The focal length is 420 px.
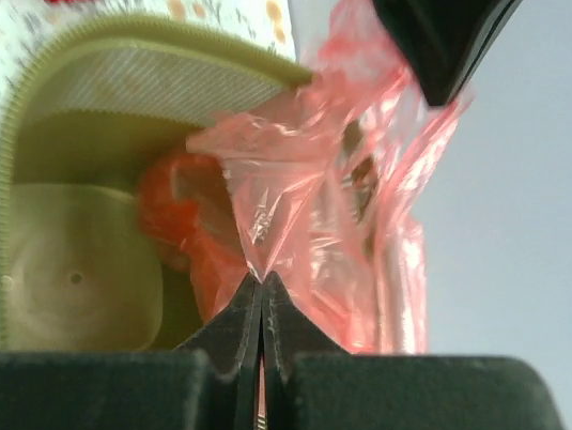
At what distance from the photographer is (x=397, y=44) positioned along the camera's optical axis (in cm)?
24.6

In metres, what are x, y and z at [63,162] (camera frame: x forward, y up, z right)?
(0.359, 0.047, -0.195)

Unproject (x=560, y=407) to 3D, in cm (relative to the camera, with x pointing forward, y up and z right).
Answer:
(53.8, -24.4, 34.9)

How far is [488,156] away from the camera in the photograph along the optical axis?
0.565 metres

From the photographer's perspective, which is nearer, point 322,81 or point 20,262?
point 322,81

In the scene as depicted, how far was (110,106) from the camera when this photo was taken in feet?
0.863

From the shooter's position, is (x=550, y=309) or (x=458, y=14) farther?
(x=550, y=309)

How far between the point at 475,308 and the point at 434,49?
46.2 cm

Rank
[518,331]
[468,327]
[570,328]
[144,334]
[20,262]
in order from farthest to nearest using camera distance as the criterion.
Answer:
[468,327]
[518,331]
[570,328]
[144,334]
[20,262]

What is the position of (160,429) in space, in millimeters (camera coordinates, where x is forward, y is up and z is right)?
(30, -16, -9)

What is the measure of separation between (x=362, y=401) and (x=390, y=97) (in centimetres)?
25.8

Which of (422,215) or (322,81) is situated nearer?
(322,81)

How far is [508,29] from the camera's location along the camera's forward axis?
0.536 m

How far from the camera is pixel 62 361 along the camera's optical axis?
3.2 cm

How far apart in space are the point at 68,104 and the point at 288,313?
20.9 cm

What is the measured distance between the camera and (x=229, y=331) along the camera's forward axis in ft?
0.295

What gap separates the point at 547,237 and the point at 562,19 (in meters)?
0.255

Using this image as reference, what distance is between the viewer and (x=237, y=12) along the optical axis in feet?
2.149

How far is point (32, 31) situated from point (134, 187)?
195mm

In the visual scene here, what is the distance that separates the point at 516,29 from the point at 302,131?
42.1 cm

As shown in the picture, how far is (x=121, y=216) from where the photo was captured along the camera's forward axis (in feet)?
1.564

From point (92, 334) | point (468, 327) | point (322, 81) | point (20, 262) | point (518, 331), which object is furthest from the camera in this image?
point (468, 327)

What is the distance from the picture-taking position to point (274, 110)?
283 millimetres
